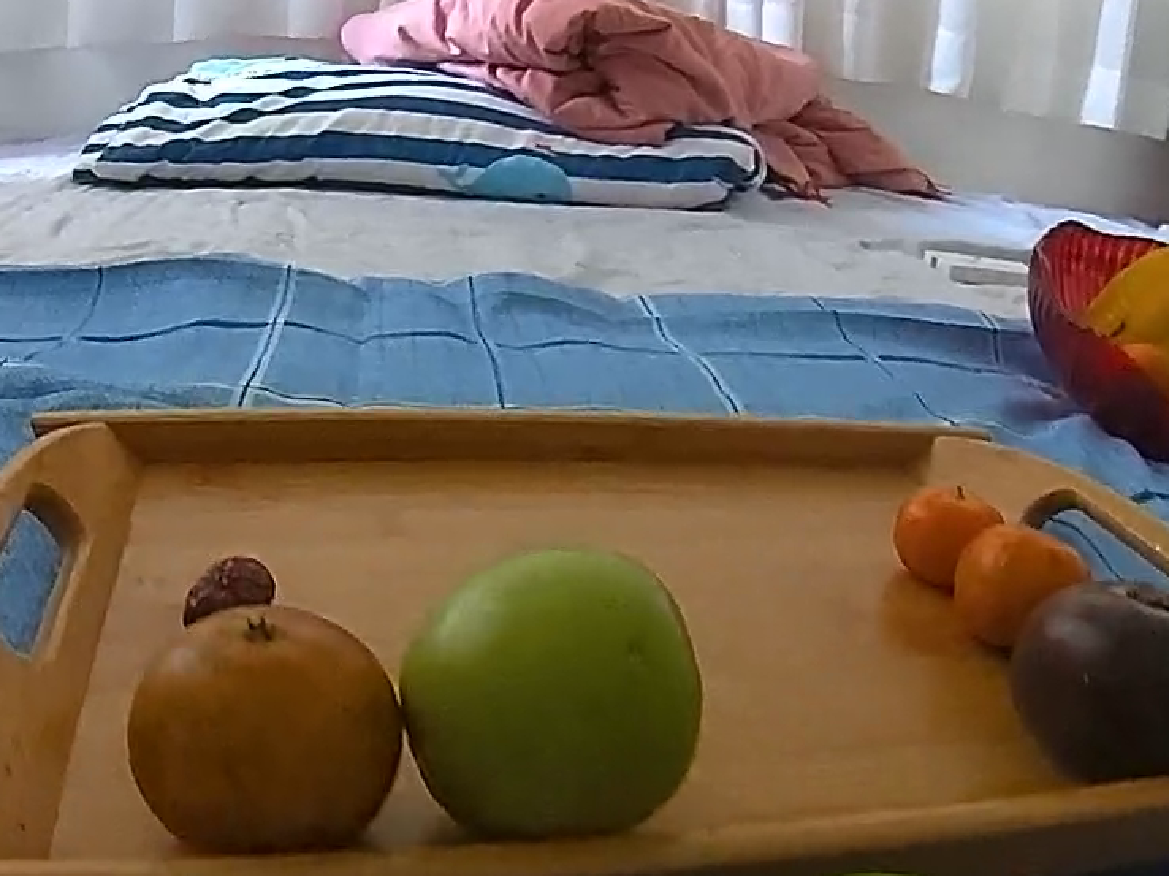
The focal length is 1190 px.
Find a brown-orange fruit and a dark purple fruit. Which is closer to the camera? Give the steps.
Brown-orange fruit: pixel (262, 726), depth ~ 20.6 cm
Dark purple fruit: pixel (1133, 678), depth ~ 26.2 cm
Compare the depths: 20.6 < 26.2
Closer: brown-orange fruit
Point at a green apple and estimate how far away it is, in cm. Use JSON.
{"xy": [550, 691], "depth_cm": 21.3}
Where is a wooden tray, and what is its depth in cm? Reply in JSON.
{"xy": [786, 495], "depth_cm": 43.2}
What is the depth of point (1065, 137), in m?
1.757
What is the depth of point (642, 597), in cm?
22.3
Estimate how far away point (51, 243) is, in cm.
79.4
